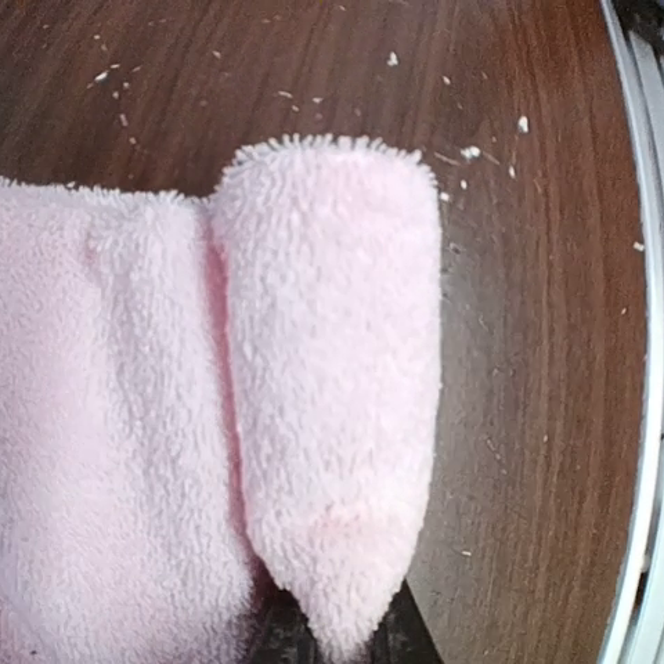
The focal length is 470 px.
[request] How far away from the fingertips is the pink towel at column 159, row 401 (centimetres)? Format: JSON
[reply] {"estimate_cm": 5.6}
